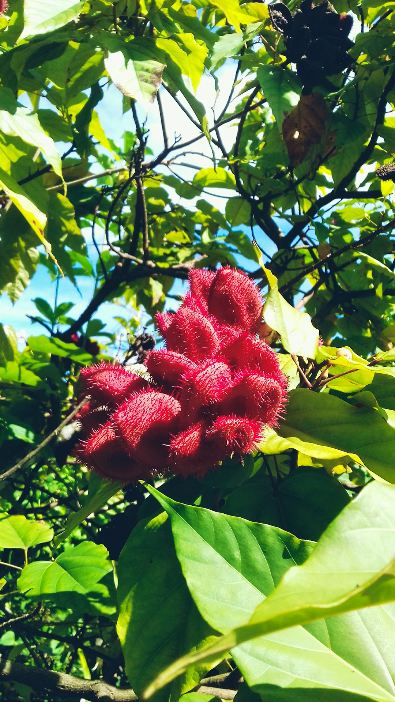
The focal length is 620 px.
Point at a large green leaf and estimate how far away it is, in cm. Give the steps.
Pixel: (290, 501)
Edges: (227, 501), (348, 501)
Apparent size = 348 - 227 = 121 px
Actual size ~ 7.0 cm
Depth = focal length * actual size / apparent size = 620 * 7.0 / 121 = 35.9 cm
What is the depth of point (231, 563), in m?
0.29
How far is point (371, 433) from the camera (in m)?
0.34
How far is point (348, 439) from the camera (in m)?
0.34
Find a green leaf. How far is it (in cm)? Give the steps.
Pixel: (225, 561)
Edges: (147, 488), (273, 588)
Apparent size = sqrt((273 - 147)**2 + (588 - 488)**2) = 161 px
Actual size ~ 7.6 cm
Depth = focal length * actual size / apparent size = 620 * 7.6 / 161 = 29.3 cm
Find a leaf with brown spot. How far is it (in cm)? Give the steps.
Pixel: (304, 126)
Edges: (292, 162), (317, 93)
Apparent size = sqrt((317 - 292)**2 + (162 - 93)**2) = 73 px
Actual size ~ 6.5 cm
Depth = focal length * actual size / apparent size = 620 * 6.5 / 73 = 55.2 cm
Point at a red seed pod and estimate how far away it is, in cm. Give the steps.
Pixel: (147, 426)
Edges: (147, 463), (149, 391)
Apparent size = sqrt((149 - 147)**2 + (463 - 391)**2) = 72 px
Actual size ~ 3.9 cm
Depth = focal length * actual size / apparent size = 620 * 3.9 / 72 = 33.6 cm
